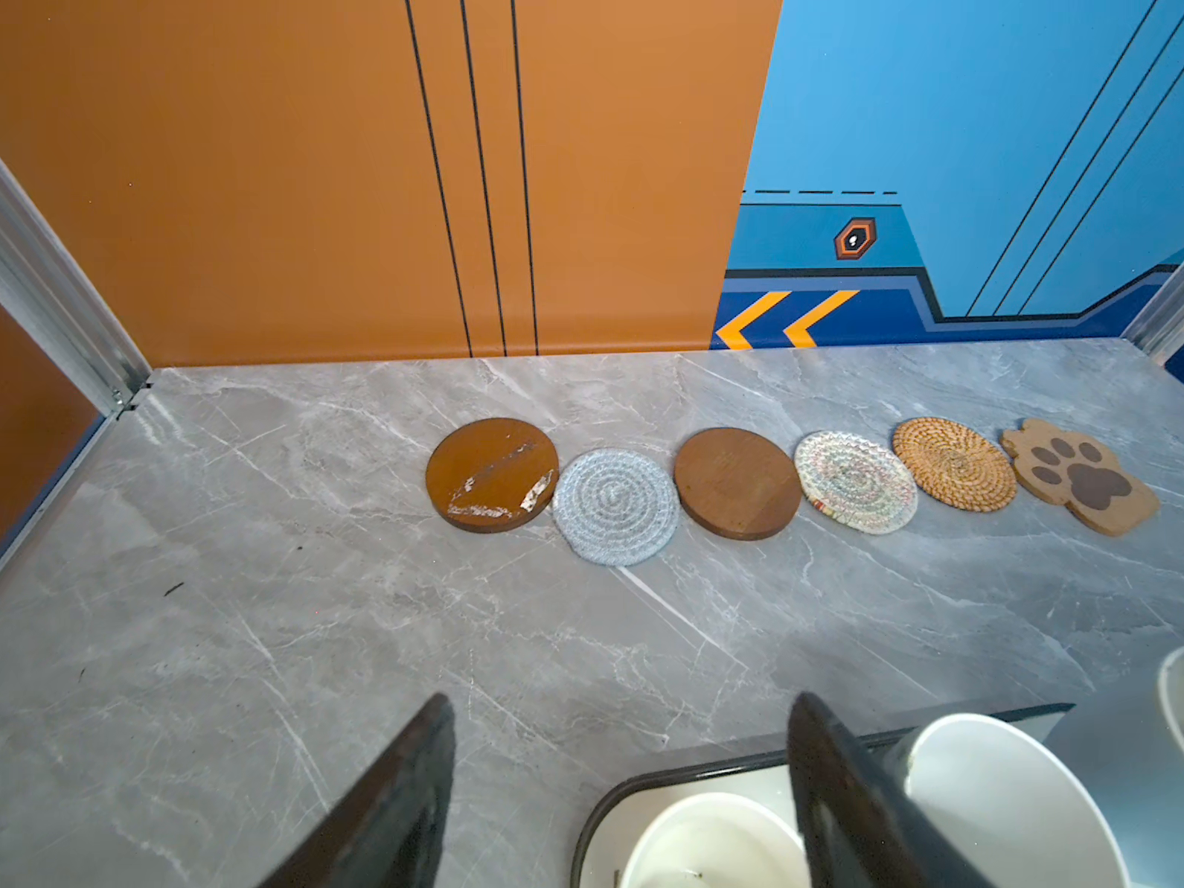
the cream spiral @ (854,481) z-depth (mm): 443
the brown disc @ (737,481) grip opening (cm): 10.9
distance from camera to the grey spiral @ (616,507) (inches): 16.0
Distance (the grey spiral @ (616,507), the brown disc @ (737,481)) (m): 0.107
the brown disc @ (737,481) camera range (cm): 42.8
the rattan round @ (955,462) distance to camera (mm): 468
